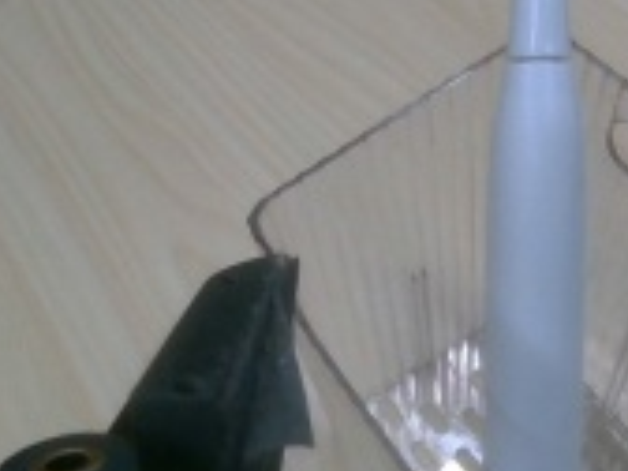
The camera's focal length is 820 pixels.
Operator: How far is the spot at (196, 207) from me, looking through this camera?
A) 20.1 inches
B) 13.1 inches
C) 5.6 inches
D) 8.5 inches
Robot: B
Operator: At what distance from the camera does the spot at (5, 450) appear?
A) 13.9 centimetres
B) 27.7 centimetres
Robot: B
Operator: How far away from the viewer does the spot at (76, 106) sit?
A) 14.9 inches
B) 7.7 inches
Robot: A
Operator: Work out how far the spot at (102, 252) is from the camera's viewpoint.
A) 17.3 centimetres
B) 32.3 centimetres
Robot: B
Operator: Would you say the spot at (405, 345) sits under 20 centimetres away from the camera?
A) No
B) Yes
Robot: A
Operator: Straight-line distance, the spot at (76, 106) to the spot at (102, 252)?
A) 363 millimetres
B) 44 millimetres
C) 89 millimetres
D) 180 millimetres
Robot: C
